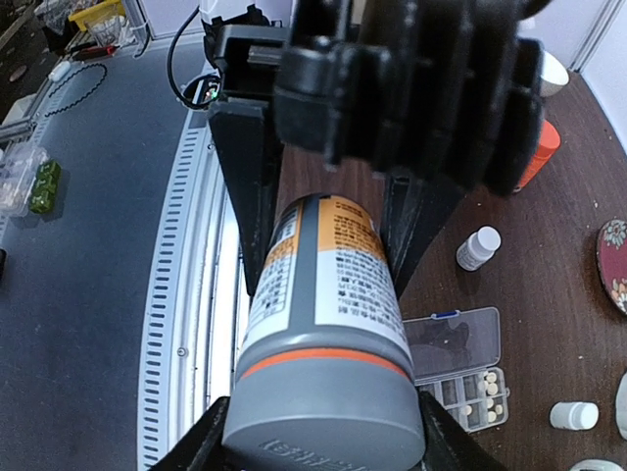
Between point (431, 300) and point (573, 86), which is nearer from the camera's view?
point (431, 300)

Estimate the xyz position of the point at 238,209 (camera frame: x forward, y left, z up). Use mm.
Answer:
(116, 28, 8)

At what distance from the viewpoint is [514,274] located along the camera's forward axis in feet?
1.200

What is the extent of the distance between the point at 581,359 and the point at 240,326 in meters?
0.431

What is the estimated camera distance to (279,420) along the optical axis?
0.062 meters

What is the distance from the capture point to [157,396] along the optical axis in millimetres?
307

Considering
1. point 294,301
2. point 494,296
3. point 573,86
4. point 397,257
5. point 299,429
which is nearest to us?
point 299,429

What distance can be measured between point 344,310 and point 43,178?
0.559m

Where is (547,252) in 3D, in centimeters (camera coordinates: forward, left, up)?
(37.7, -31.0, -2.7)

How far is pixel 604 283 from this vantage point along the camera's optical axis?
1.112ft

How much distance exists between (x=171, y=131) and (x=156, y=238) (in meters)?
0.177

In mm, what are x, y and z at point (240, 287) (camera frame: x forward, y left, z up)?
(362, 87, -61)

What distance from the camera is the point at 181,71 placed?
52.2cm

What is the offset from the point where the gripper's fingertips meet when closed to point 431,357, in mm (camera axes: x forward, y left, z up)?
(236, -120, -80)

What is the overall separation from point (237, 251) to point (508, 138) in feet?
1.199

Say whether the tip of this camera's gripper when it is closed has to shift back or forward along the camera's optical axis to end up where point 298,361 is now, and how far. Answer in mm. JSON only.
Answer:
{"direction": "back", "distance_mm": 19}

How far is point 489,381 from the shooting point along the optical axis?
310 mm

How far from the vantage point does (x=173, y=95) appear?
0.492m

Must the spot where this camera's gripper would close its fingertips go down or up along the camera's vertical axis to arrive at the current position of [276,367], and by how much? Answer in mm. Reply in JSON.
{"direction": "up", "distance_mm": 23}

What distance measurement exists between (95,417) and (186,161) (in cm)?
35.8

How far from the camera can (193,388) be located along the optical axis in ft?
1.030

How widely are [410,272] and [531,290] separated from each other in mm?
330

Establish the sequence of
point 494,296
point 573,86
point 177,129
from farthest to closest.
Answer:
point 573,86, point 177,129, point 494,296

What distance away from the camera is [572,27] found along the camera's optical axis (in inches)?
19.99

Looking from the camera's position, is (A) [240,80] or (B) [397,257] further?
(B) [397,257]

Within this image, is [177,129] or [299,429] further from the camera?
[177,129]

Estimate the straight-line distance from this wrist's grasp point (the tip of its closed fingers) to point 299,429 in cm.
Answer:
3.2
